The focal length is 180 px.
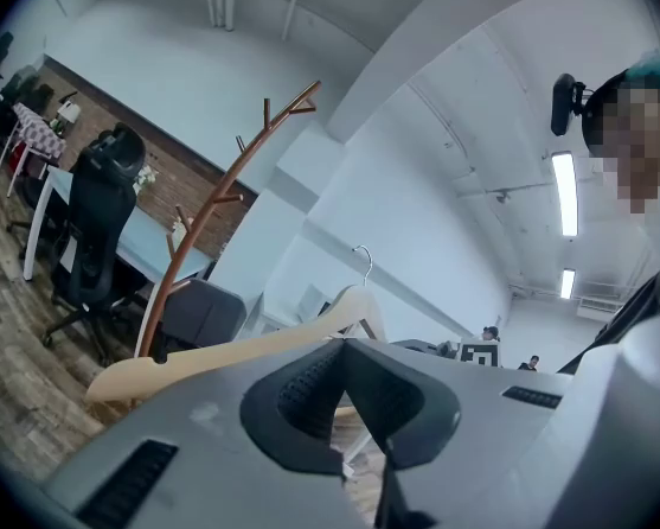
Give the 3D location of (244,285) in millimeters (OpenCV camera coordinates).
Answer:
(-659, 165, 1319)

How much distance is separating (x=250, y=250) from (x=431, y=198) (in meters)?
2.051

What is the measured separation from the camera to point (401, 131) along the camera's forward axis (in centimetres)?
163.6

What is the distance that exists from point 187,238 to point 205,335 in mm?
629

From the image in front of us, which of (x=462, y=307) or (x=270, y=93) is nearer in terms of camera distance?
(x=270, y=93)

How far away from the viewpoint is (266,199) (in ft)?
4.257

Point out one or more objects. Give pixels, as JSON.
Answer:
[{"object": "hanger", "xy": [230, 351]}]

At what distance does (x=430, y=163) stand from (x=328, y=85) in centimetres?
149.5

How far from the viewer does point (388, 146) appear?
1594 mm

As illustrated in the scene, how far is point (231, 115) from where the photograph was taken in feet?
3.728

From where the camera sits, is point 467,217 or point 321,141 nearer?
point 321,141

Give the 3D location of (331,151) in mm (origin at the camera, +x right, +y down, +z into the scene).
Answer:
(2, -908, 1275)

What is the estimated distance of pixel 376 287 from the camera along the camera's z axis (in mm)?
1789

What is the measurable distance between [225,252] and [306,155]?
94.5 centimetres

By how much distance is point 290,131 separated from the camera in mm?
1326

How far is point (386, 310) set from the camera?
1873mm

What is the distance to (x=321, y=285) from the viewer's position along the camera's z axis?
159.0cm

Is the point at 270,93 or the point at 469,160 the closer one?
the point at 270,93
